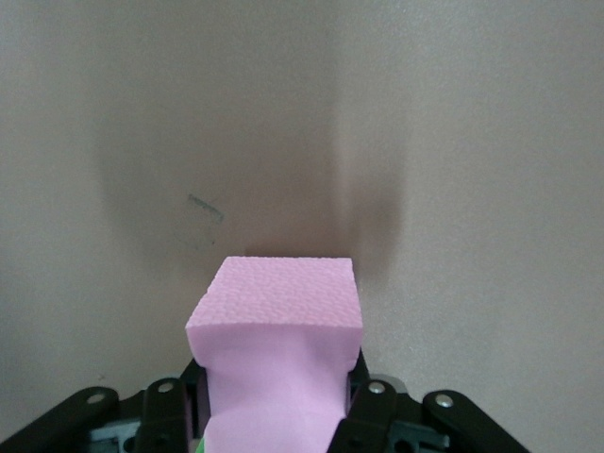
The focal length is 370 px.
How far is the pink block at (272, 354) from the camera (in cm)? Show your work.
Real size ≈ 5.4 cm
Endpoints: (193, 354), (357, 354)
Apparent size = 357 − 193 = 164 px
Distance from the camera = focal length × real size ÷ apparent size = 370 × 5.4 ÷ 164 = 12.2 cm
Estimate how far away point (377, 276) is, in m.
0.177
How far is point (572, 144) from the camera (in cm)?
15.6
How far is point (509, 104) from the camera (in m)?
0.155
